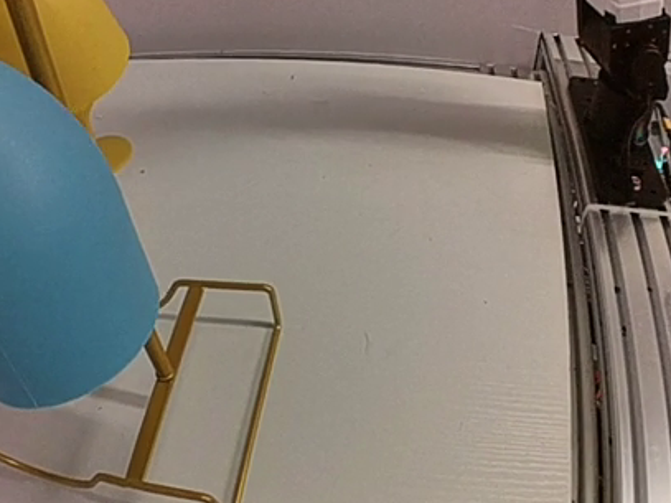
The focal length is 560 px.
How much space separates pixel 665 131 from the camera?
0.474m

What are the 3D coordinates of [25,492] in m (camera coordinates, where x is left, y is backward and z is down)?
(0.212, -0.321, 0.166)

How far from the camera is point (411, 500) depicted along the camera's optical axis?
31.8 cm

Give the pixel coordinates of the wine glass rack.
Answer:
[162, 386]

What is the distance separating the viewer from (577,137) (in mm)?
515

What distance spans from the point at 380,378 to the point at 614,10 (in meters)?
0.336

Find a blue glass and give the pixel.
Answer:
[17,230]

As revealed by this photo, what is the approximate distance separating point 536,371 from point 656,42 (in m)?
0.284

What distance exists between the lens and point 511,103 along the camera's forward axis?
58.5cm

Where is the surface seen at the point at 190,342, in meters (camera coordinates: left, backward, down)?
(0.106, -0.400, 0.067)

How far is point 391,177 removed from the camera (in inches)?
20.10

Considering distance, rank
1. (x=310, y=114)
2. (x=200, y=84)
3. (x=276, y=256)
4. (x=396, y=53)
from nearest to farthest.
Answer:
(x=276, y=256), (x=310, y=114), (x=200, y=84), (x=396, y=53)

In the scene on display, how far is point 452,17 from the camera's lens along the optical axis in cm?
64.3

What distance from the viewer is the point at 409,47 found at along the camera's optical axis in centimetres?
68.3

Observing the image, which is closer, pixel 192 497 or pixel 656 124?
pixel 192 497

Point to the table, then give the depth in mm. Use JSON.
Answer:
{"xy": [412, 213], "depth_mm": 478}

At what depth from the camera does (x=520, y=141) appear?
0.539 m

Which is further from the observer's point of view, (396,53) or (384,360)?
(396,53)

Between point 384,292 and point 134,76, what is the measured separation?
463 mm

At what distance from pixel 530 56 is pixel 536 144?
0.192m
